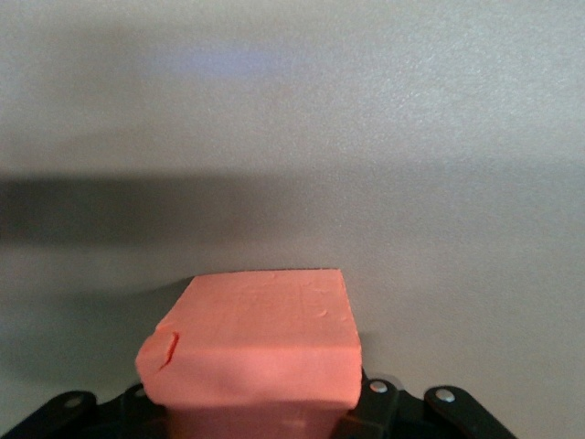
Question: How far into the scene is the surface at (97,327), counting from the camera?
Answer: The surface at (97,327) sits about 16.2 cm away.

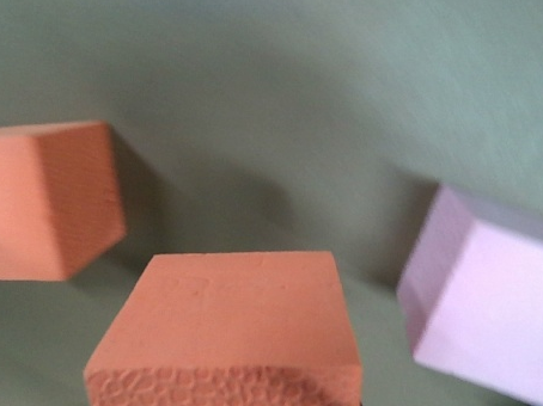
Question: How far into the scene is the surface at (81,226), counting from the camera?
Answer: The surface at (81,226) sits about 20.3 cm away.

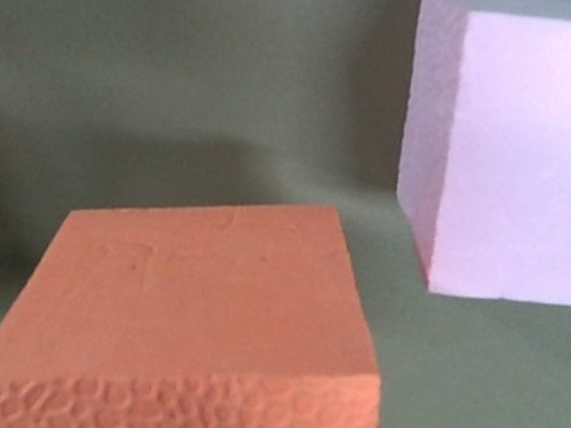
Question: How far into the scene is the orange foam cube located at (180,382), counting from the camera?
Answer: The orange foam cube located at (180,382) sits about 9.8 cm away.

